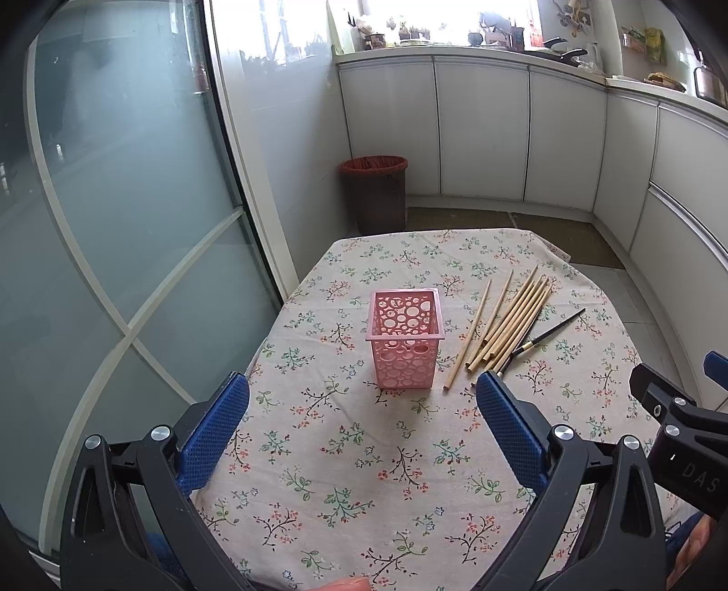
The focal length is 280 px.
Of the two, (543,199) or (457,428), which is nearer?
(457,428)

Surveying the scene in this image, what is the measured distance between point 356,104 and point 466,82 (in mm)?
472

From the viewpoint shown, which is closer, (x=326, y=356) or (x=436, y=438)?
(x=436, y=438)

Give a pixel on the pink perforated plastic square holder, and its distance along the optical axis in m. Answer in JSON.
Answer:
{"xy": [404, 339], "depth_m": 0.268}

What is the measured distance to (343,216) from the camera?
3.708 feet

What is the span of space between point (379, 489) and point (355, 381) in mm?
145

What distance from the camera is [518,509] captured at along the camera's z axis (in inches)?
7.65

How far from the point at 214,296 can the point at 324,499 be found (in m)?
0.289

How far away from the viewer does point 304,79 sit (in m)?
0.681

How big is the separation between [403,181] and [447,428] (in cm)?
93.6

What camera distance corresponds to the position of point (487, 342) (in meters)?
0.363

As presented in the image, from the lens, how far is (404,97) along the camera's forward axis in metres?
0.935

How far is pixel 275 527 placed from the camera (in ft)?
0.697

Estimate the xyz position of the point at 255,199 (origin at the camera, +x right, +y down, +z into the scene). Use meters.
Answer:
(-0.172, -0.156, 0.402)

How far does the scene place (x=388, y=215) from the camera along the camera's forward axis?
3.492ft

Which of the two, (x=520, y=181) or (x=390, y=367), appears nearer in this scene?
(x=390, y=367)

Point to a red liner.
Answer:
[377,163]

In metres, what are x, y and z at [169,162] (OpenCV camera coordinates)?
(-0.225, -0.156, 0.239)

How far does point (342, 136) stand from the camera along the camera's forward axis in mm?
1046
